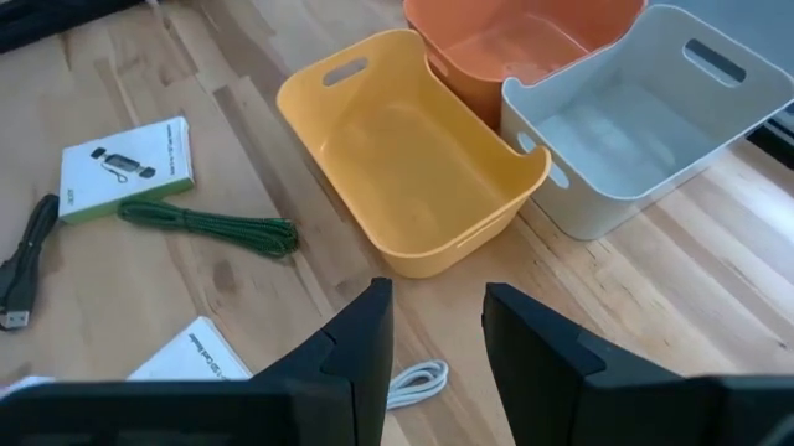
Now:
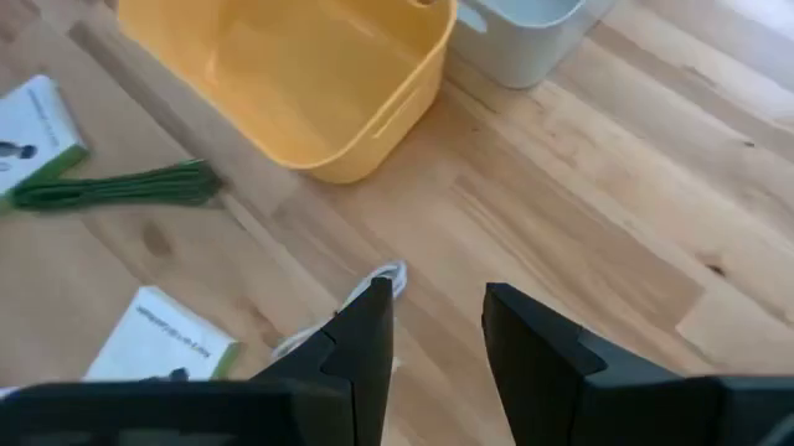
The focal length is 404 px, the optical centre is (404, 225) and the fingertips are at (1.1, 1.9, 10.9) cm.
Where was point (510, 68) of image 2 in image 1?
[576, 221]
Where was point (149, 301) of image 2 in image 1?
[202, 332]
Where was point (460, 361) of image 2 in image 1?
out of view
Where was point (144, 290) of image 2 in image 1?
[201, 320]
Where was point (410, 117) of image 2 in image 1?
[484, 237]
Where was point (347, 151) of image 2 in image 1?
[436, 253]
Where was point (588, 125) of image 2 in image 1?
[635, 288]
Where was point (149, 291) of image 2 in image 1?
[205, 322]
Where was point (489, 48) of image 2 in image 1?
[564, 201]
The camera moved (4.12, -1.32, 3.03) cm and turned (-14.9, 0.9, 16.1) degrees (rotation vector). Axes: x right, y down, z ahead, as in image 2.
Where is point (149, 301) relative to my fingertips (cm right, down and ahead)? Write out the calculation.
In image 1: (202, 332)
Lens distortion: small
Without the rotation = (202, 332) rotated by (14.9, -0.9, -16.1) degrees = (226, 276)
Parallax in x = 226 - 149 = 77 px
Pixels from centre = 226 - 404 = -178 px
Depth = (focal length * move right - pixels from centre * move ahead) / parallax = (404 * 4.12 - (-178) * 3.03) / 77 = (1664.48 - (-539.34)) / 77 = 2203.82 / 77 = 28.6 cm
Right of the camera ~ -18.3 cm
Down from the camera ~ 5.5 cm
Offset = (right, down, depth) - fingertips = (-18.3, 5.5, 28.6) - (1.1, 1.9, 10.9) = (-19.4, 3.6, 17.7) cm
Between the fingers? no
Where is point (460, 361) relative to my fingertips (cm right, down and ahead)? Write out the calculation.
In image 1: out of view, so can't triangulate
Depth by eye ~ 25.8 cm
Right of the camera = (x - centre x) * depth / focal length = (460 - 404) * 25.8 / 404 = 3.6 cm
Down from the camera = (y - centre y) * depth / focal length = (361 - 225) * 25.8 / 404 = 8.7 cm
Offset = (right, down, depth) - fingertips = (3.6, 8.7, 25.8) - (1.1, 1.9, 10.9) = (2.5, 6.8, 14.9) cm
Between the fingers? no
